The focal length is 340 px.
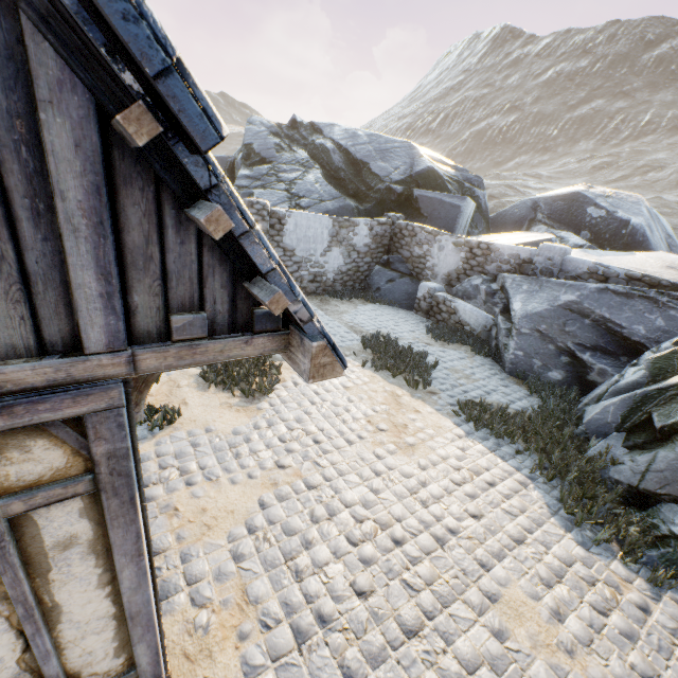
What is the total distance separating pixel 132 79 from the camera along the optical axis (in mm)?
1006

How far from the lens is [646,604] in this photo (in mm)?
3930

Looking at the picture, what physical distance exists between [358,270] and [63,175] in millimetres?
13083

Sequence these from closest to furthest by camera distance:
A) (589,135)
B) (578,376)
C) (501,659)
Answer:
1. (501,659)
2. (578,376)
3. (589,135)

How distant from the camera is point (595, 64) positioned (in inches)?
2692

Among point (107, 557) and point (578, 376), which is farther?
point (578, 376)

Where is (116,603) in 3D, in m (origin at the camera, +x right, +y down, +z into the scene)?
(-1.34, 1.59, 2.04)

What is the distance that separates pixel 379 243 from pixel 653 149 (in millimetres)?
65980

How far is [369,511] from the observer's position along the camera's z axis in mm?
4586

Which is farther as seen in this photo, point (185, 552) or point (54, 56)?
point (185, 552)

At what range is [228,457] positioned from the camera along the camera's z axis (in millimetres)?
5129

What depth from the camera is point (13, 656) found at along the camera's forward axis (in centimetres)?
180

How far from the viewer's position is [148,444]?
515 cm

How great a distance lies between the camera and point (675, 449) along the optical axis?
511cm

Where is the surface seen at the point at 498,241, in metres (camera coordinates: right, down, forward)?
(6.97, -4.28, 14.81)

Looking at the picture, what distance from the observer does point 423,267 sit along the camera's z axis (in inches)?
519

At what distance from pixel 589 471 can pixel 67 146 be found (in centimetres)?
738

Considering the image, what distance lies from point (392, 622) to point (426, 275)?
11.4m

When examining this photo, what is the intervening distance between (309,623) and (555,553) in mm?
3252

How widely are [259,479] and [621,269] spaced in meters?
9.87

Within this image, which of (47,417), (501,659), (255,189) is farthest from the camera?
(255,189)

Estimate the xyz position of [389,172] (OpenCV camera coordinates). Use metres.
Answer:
(2.46, -8.17, 16.59)

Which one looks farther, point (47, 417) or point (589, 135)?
point (589, 135)
